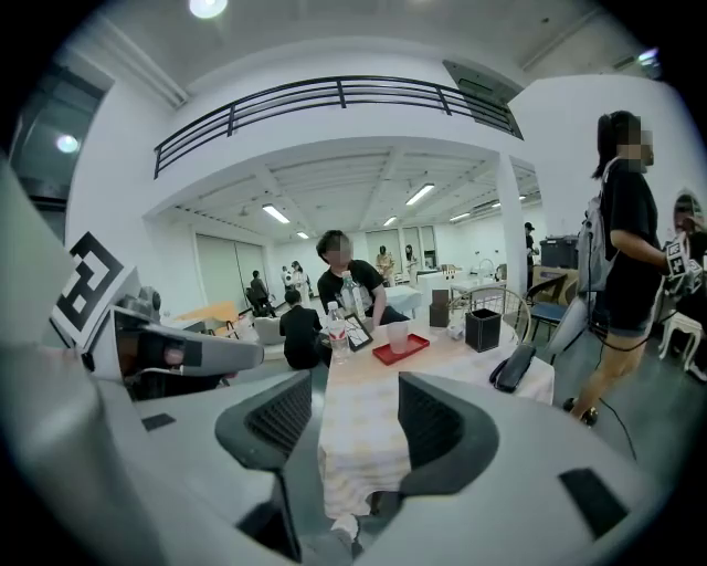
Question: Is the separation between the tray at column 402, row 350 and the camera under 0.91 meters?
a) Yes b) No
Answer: a

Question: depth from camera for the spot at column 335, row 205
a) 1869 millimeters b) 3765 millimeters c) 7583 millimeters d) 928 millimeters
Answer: b

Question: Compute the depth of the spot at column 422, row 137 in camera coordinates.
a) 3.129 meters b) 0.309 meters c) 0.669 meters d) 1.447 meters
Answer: d

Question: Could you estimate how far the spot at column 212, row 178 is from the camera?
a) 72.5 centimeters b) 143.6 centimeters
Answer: b

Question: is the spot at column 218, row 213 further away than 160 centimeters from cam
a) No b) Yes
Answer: b

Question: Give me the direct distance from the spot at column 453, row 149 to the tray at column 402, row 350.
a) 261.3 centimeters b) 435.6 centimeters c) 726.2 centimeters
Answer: a

